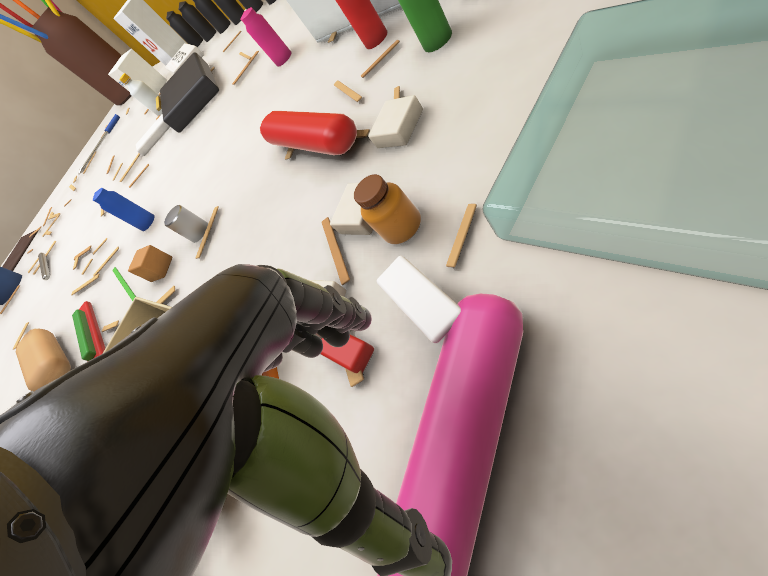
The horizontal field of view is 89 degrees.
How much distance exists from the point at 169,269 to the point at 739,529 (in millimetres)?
768

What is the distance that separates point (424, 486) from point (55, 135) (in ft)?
9.791

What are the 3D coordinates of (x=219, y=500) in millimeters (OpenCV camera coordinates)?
(-33, 43, 79)

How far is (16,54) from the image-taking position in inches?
83.70

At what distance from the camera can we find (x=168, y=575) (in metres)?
0.066

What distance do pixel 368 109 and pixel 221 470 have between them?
0.577m

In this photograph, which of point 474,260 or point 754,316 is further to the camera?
point 474,260

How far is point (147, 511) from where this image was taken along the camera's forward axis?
6.3cm

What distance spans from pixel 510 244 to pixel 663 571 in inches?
9.25

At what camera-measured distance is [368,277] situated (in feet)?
1.381

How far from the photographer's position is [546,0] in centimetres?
46.4

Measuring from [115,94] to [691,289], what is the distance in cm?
205.1

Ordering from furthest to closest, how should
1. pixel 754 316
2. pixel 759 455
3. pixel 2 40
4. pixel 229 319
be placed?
pixel 2 40 → pixel 754 316 → pixel 759 455 → pixel 229 319

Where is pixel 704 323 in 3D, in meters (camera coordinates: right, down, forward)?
(0.199, 0.022, 0.244)

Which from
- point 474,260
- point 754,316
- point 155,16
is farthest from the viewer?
point 155,16

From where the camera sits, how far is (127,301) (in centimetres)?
73.7

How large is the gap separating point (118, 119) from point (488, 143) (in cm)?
171.3

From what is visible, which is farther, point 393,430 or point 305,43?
point 305,43

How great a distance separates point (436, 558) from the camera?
0.139 metres

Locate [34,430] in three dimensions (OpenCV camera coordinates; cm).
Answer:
(-5.7, 2.3, 6.4)

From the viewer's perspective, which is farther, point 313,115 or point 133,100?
point 133,100

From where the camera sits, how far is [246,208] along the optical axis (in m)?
0.643

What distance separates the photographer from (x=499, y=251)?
1.139ft
